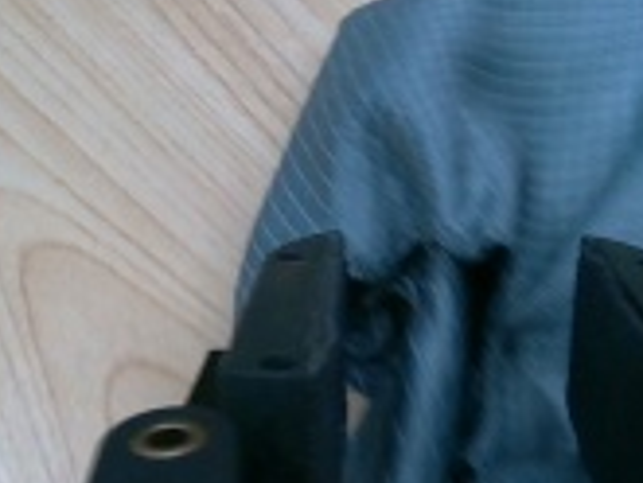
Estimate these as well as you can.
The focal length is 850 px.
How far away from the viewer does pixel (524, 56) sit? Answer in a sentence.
The camera's distance to pixel (524, 56) comes out to 13.0 centimeters.
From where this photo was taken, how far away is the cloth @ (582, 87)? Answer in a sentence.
The cloth @ (582, 87) is at a depth of 12.7 centimeters.
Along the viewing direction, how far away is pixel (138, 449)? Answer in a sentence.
The distance between the lens and pixel (138, 449) is 6.8 centimeters.
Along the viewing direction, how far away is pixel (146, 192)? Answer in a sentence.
The camera is separated from pixel (146, 192) by 15.5 centimeters.
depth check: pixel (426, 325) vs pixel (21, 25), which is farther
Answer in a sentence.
Checking pixel (426, 325) against pixel (21, 25), the farther from the camera turns out to be pixel (21, 25).
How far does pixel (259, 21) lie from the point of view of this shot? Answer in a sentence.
Pixel (259, 21) appears at a camera distance of 17.7 centimeters.
